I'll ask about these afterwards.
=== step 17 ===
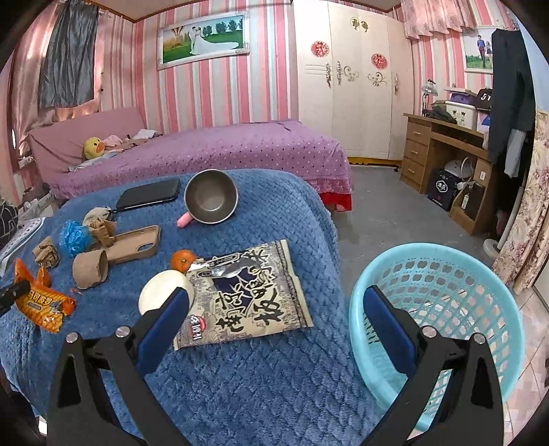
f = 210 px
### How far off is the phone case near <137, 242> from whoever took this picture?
0.275m

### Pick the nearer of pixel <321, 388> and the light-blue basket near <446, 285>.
pixel <321, 388>

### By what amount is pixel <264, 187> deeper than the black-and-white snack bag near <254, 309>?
0.235m

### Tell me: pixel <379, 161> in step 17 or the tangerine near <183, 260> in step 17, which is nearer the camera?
the tangerine near <183, 260> in step 17

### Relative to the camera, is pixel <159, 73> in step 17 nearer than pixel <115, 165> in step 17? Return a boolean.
false

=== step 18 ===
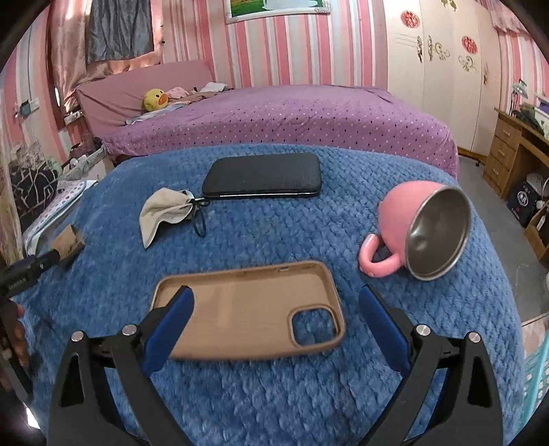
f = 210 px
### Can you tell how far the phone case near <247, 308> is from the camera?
0.149m

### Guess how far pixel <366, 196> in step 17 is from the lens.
1.603m

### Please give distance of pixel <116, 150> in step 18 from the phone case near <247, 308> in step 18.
1.448m

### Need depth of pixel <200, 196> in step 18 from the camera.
0.271m

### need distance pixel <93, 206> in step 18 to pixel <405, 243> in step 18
0.466m

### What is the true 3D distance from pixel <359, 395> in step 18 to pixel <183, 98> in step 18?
2.330m

